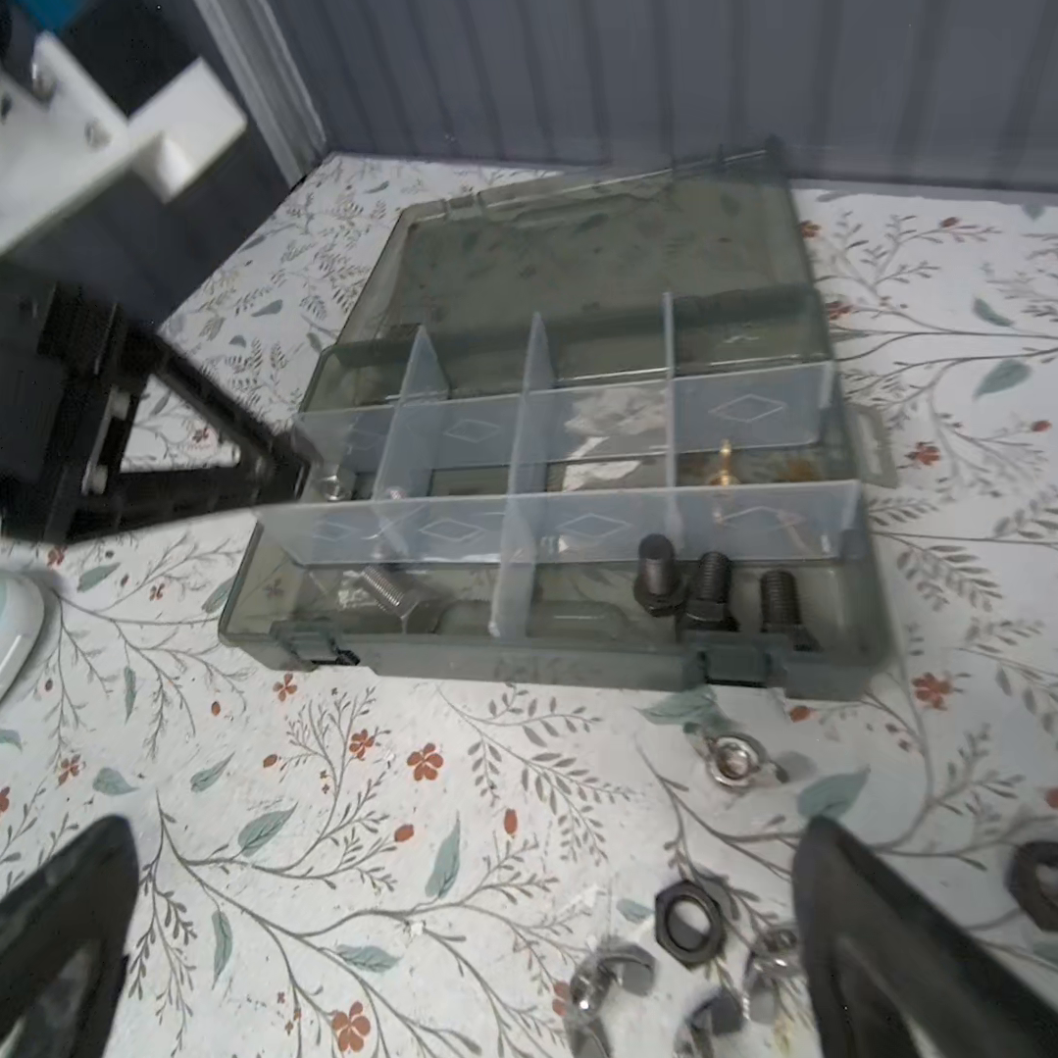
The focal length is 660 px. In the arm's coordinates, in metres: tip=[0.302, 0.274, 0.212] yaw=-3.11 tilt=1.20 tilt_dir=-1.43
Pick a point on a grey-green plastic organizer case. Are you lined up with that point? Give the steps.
Grey-green plastic organizer case: pixel (548, 288)
Where the gripper would land, going straight down: (627, 1007)
Gap right in the image ≈ 0.003 m
Gap up in the image ≈ 0.393 m
Image right, in the arm's axes = (cos(yaw), sin(yaw)) = (cos(-3.11), sin(-3.11)) = (-1.000, -0.032)
Image up, in the arm's axes = (-sin(yaw), cos(yaw)) = (0.032, -1.000)
Move = gap right × image right + gap up × image up = 0.003 × (-1.000, -0.032) + 0.393 × (0.032, -1.000) = (0.010, -0.393) m
Goal = tip + move = (0.302, 0.274) + (0.010, -0.393) = (0.312, -0.119) m
Length of the move = √(0.010² + (-0.393)²) = 0.393 m
Lined up (within 0.02 m)? 0.393 ≥ 0.02, so no
